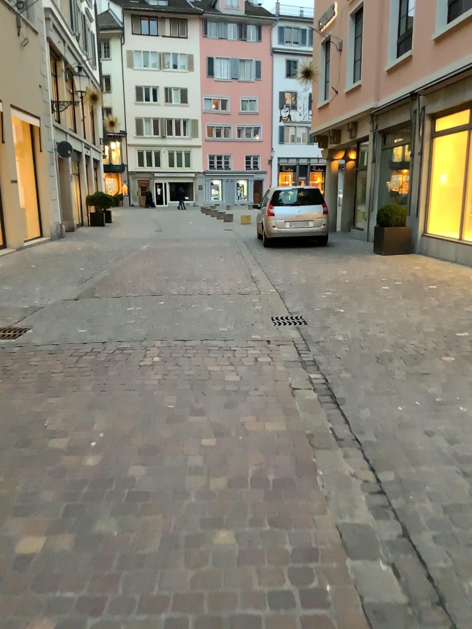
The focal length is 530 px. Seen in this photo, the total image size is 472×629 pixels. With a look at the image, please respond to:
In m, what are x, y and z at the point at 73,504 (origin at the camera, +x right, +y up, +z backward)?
(-0.69, -0.83, -2.23)

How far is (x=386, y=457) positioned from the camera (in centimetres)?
261

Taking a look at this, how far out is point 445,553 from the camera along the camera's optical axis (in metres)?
1.92

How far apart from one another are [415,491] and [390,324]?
2.63m

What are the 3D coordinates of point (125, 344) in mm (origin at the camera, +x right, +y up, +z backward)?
(-930, -309, -4461)

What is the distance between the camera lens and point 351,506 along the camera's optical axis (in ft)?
7.26

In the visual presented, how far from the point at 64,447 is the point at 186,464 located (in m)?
0.68

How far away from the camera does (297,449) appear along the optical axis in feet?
8.87

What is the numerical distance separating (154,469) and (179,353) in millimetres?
1741

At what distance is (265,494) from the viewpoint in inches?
90.7

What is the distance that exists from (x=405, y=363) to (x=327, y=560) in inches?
88.9

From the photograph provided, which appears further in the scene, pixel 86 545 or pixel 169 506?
pixel 169 506

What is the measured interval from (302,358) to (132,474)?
1923 mm

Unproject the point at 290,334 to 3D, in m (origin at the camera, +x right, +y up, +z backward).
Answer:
(0.49, -0.23, -4.63)

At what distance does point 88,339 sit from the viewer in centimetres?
461

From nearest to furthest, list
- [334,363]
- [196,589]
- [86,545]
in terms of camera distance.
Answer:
[196,589] < [86,545] < [334,363]

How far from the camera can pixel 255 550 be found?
1930 mm

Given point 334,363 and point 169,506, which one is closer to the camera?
point 169,506

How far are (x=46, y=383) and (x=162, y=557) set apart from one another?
2.09m

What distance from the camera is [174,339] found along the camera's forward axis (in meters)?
4.54

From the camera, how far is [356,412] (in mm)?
3145

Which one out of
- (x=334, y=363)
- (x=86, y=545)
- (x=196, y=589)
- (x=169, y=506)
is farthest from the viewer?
(x=334, y=363)

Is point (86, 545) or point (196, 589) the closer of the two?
point (196, 589)
